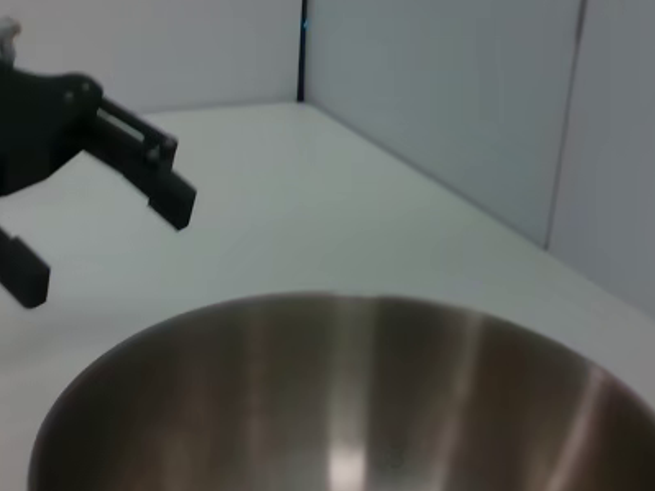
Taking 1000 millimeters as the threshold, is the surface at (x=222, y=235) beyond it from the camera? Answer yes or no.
No

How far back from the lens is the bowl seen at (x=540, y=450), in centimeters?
~39.8 centimeters

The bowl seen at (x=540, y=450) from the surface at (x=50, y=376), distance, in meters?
~0.264 meters

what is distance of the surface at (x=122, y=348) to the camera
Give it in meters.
~0.393 meters

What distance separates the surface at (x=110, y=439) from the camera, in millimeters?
~379 millimeters

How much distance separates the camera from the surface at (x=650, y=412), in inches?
~14.3 inches

